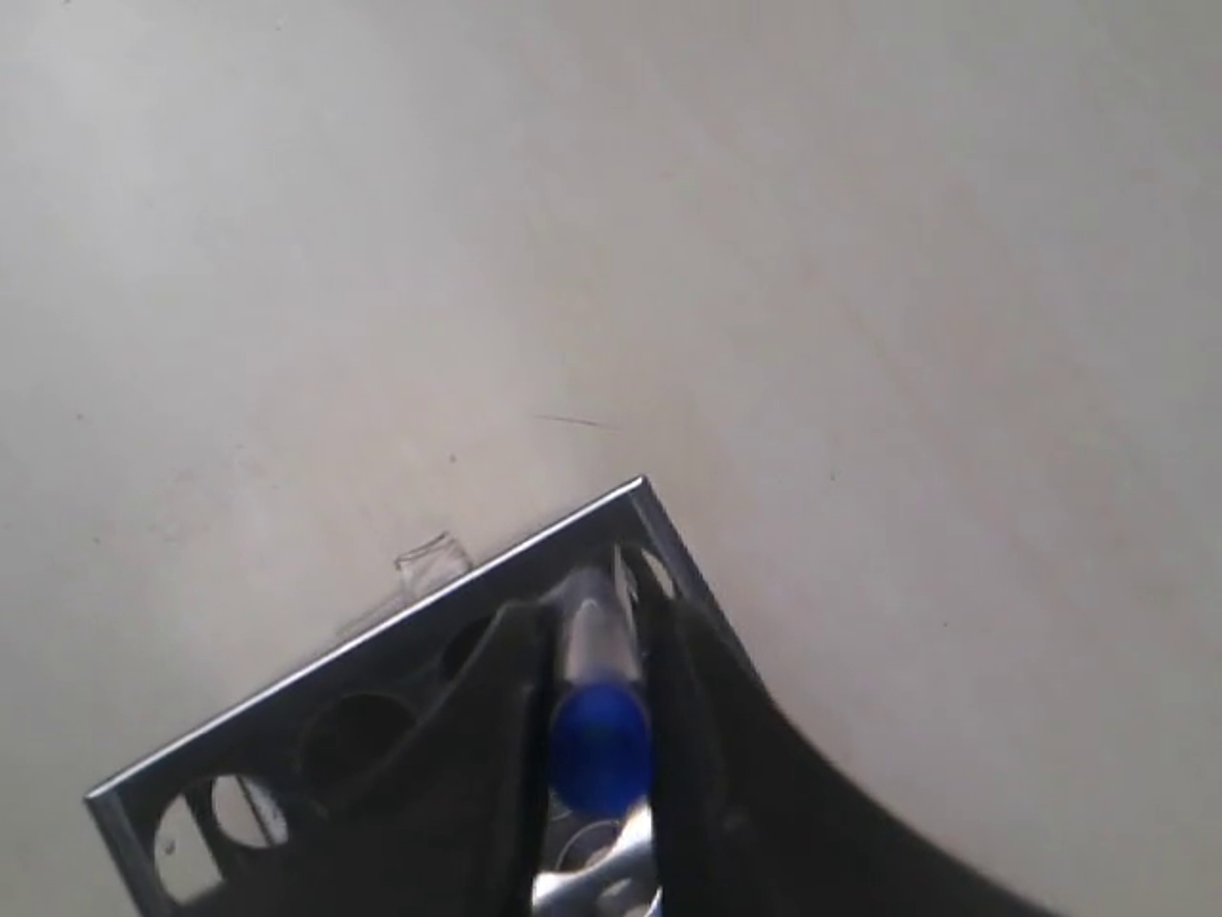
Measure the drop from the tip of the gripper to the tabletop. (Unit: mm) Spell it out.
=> one hundred forty-one millimetres
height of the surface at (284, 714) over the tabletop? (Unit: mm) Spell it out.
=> eighty-eight millimetres
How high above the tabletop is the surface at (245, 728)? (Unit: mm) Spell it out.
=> eighty-eight millimetres
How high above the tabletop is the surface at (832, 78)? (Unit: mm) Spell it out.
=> zero millimetres
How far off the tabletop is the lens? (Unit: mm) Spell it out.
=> two hundred sixty-four millimetres
